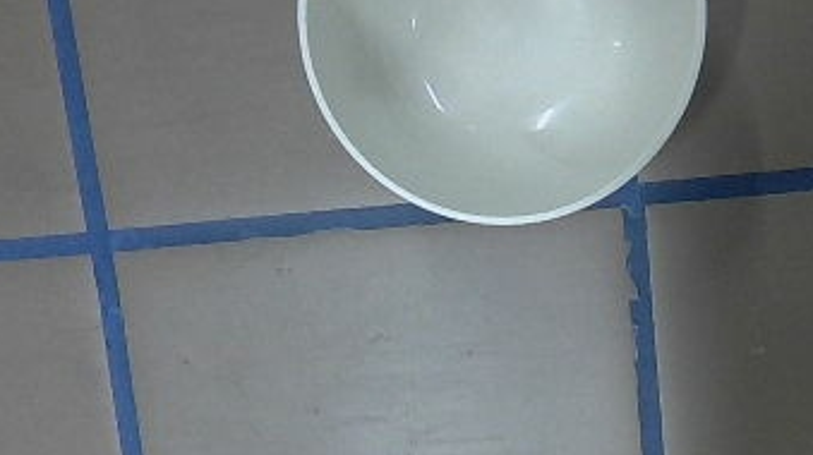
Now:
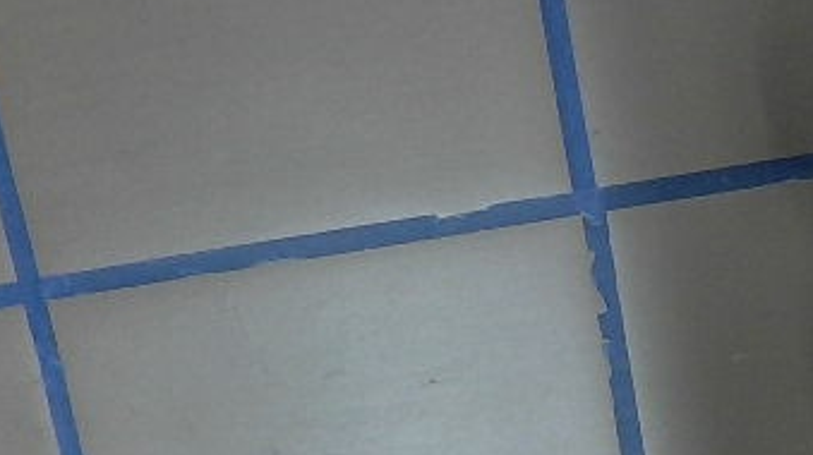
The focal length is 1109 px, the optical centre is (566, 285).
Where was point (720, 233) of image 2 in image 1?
[750, 234]
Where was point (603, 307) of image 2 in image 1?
[635, 295]
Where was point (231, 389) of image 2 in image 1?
[280, 347]
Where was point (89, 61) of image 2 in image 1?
[172, 29]
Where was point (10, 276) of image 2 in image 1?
[81, 226]
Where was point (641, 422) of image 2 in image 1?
[662, 405]
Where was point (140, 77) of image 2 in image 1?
[218, 49]
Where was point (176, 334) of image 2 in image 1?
[232, 291]
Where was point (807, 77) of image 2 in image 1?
out of view
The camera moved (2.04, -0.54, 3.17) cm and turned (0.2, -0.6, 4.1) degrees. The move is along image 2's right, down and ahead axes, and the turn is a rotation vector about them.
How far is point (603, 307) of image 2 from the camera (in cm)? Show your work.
Same point in image 1: (635, 295)
Lens distortion: small
With the camera's turn undone = (635, 295) rotated by (-0.2, 0.6, -4.1) degrees = (647, 293)
Parallax in x = 647 − 603 = 44 px
Pixels from centre = 647 − 566 = 81 px
Depth = (focal length × move right − pixels from centre × move ahead) ÷ parallax = (1109 × 2.04 − 81 × 3.17) ÷ 44 = (2262.36 − 256.77) ÷ 44 = 2005.59 ÷ 44 = 45.6 cm
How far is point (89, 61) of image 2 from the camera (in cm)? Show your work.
Same point in image 1: (172, 29)
Lens distortion: small
With the camera's turn undone = (172, 29) rotated by (-0.2, 0.6, -4.1) degrees = (168, 62)
Parallax in x = 168 − 89 = 79 px
Pixels from centre = 168 − 566 = -398 px
Depth = (focal length × move right − pixels from centre × move ahead) ÷ parallax = (1109 × 2.04 − (-398) × 3.17) ÷ 79 = (2262.36 − (-1261.66)) ÷ 79 = 3524.02 ÷ 79 = 44.6 cm
